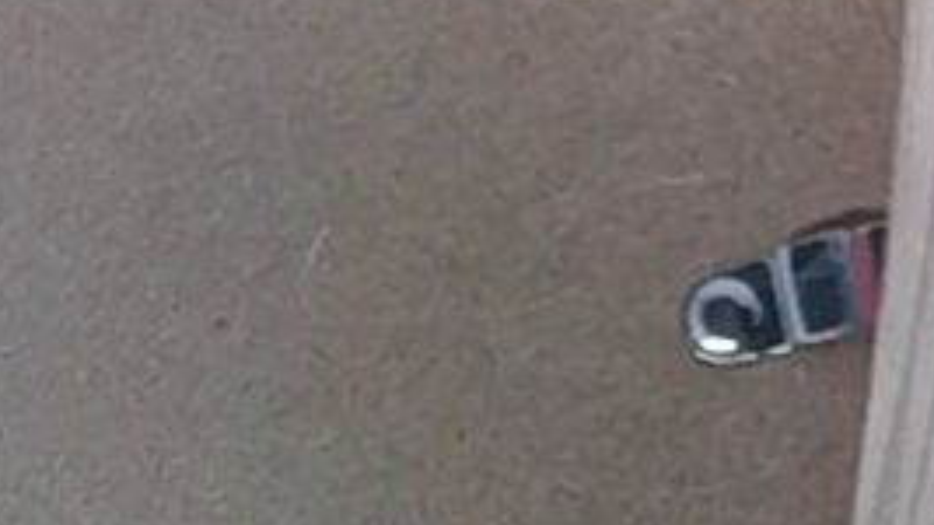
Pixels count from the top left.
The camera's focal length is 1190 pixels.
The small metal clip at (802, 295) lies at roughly 9.6 centimeters from the camera.
